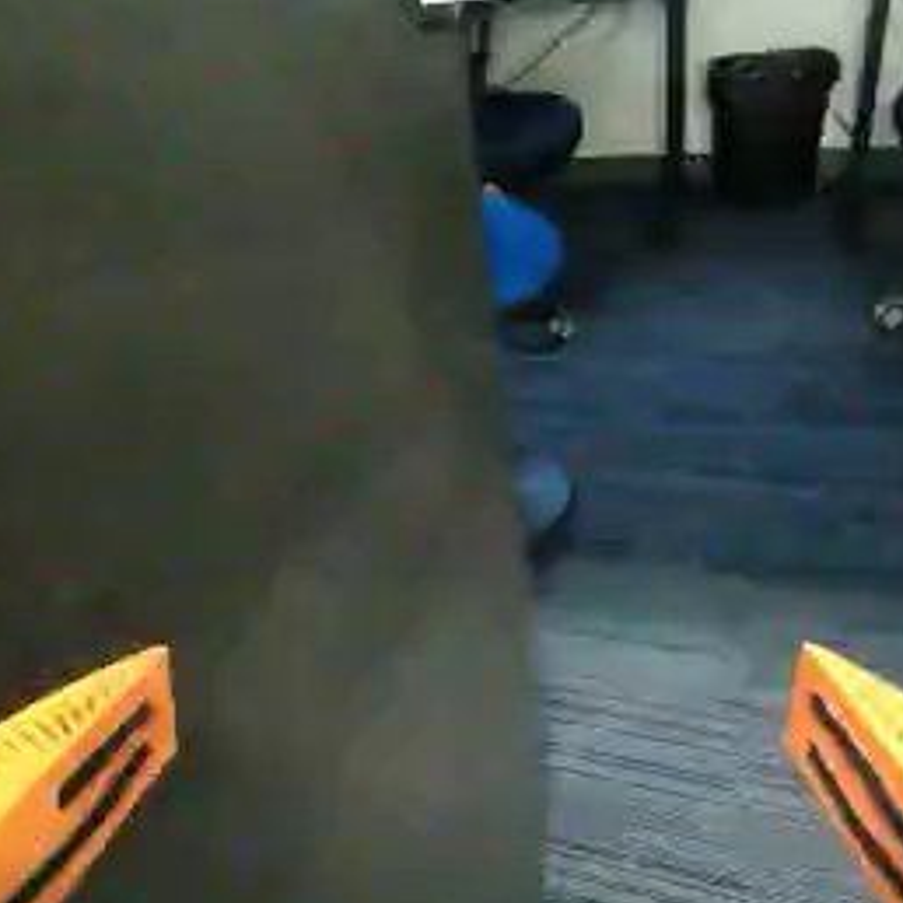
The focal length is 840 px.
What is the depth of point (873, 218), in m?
2.433
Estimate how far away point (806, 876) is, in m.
1.004
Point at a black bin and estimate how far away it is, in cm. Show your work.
Location: (764, 96)
Edge pixels: (715, 126), (820, 126)
Apparent size = 820 - 715 = 105 px
Physical size ≈ 31.0 cm
Distance from the camera = focal length · physical size / apparent size = 840 · 31.0 / 105 = 248.0 cm
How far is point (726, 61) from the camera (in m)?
2.569
